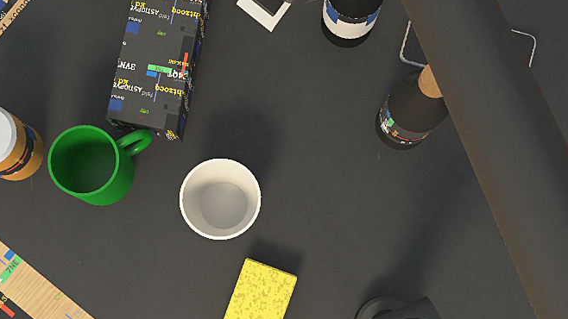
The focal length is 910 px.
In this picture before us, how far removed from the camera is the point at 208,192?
3.358 feet

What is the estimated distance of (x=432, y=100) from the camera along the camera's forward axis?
83.9 centimetres

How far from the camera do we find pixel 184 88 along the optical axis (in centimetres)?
96.7

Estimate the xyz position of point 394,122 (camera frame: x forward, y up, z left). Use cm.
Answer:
(92.6, 3.7, -11.2)

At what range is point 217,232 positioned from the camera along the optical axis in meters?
0.981

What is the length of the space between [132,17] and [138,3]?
1.8 centimetres

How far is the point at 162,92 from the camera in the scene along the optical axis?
0.966 m

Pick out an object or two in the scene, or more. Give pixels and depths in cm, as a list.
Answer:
- cup [220,198]: 102.3 cm
- sponge [257,307]: 97.9 cm
- box [162,43]: 97.3 cm

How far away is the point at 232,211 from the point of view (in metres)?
1.021

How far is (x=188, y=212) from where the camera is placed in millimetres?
962

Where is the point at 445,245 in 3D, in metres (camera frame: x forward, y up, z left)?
(1.023, -0.096, -0.180)

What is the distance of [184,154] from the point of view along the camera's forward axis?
40.68 inches
